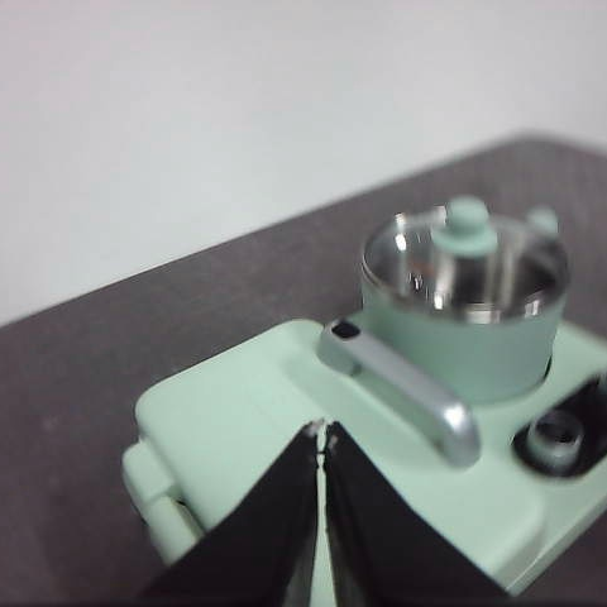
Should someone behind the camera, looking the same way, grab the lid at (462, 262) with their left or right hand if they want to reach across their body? left
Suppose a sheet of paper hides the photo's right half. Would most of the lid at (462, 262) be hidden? yes
